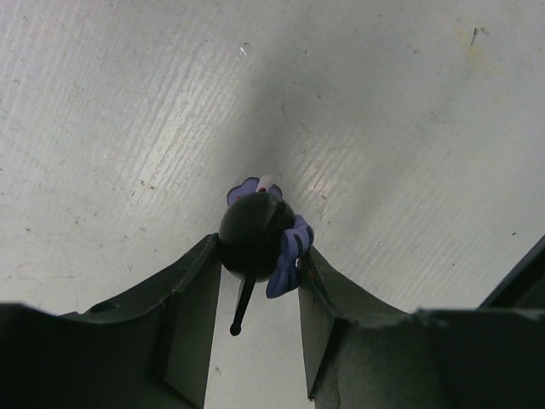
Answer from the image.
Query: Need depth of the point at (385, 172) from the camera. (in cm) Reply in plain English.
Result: Maybe 17.4 cm.
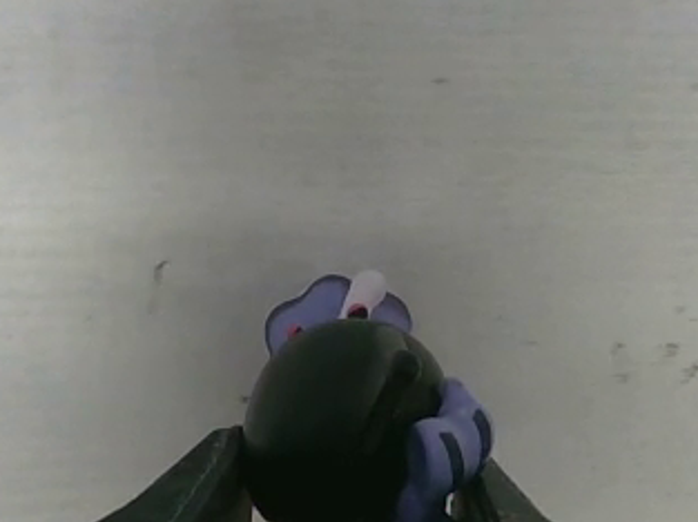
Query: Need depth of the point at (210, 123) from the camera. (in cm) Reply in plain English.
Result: Maybe 15.8 cm.
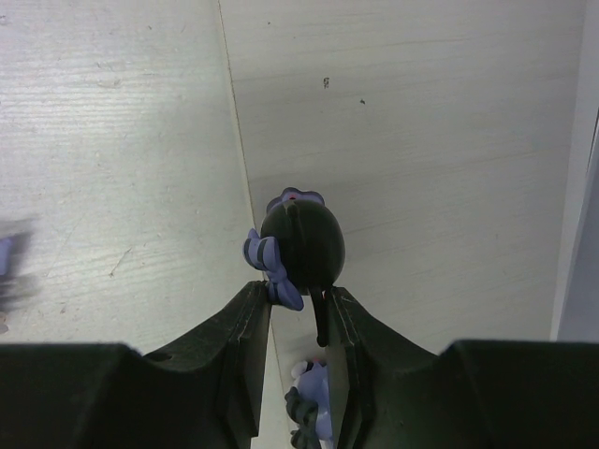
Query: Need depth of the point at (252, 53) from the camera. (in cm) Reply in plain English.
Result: Maybe 15.8 cm.
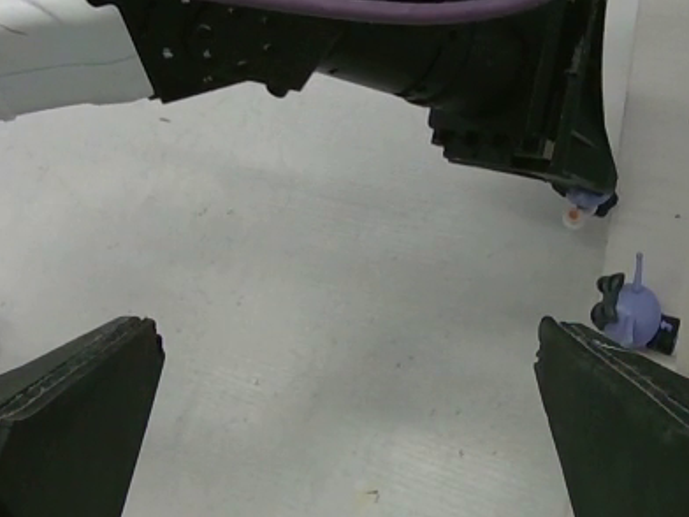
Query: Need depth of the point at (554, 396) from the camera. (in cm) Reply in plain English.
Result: Maybe 13.7 cm.
